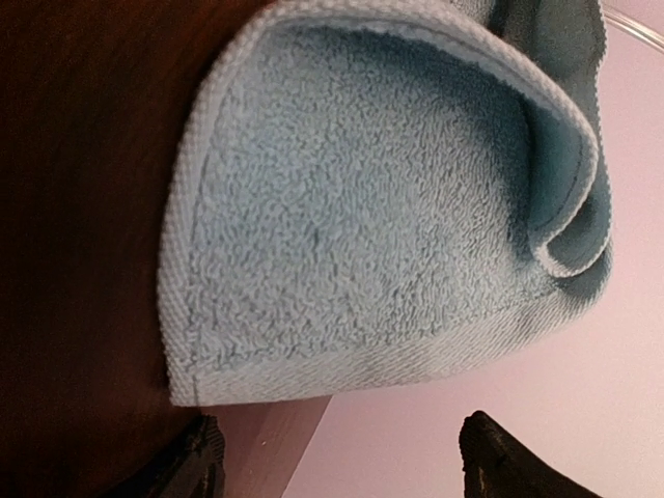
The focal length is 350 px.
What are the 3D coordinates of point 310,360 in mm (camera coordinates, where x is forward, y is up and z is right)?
(79, -26, -6)

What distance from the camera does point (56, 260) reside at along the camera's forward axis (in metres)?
0.03

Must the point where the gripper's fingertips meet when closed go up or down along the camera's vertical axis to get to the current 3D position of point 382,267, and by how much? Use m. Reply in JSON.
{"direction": "up", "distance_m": 0.050}

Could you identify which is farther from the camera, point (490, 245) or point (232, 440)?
point (232, 440)

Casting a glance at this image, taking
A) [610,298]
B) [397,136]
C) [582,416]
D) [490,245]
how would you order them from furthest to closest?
1. [610,298]
2. [582,416]
3. [490,245]
4. [397,136]

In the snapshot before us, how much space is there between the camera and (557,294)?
0.364 ft

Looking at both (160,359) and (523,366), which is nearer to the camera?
(160,359)

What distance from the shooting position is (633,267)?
447 millimetres

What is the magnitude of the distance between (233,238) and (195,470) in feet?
0.20

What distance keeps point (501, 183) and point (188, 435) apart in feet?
0.37

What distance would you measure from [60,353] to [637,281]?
67.9cm

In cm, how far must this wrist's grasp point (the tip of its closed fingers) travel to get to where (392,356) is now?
2.9

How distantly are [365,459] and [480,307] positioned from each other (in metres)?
0.46

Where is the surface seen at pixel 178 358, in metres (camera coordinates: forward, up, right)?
(0.063, -0.022, -0.031)

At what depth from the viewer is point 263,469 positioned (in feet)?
0.68

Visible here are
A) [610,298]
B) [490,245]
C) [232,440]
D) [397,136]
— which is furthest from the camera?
[610,298]

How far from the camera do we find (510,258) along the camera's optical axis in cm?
10.5

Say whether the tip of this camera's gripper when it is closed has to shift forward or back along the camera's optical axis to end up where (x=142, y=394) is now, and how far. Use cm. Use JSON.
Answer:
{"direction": "back", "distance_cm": 3.3}

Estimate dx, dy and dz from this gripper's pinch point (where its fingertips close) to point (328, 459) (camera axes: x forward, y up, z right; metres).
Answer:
(0.366, -0.261, -0.015)

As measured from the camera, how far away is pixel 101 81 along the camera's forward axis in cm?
3.1

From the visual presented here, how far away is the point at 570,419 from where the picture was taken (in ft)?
1.36

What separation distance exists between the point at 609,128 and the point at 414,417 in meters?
0.62

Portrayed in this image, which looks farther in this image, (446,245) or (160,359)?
(446,245)

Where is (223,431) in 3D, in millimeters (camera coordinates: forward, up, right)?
(108, -65, -40)

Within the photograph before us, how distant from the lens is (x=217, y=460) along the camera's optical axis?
0.09 metres

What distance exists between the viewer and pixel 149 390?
6.1 centimetres

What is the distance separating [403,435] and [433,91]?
0.49 metres
